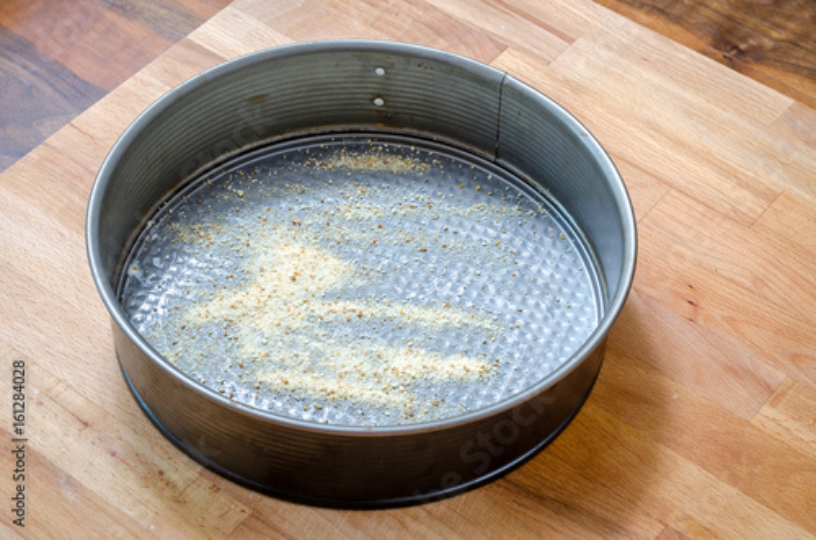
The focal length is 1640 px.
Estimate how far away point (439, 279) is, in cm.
77.7
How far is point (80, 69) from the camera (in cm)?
89.6
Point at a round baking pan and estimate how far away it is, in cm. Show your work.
Pixel: (361, 271)
Edge pixels: (92, 256), (630, 281)
Span in pixels = √((630 − 92)² + (281 − 256)²) = 539 px
Actual span ≈ 25.5 cm
Distance from the camera = focal length × actual span / span in pixels = 1640 × 25.5 / 539 = 77.6 cm
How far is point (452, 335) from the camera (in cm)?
75.4
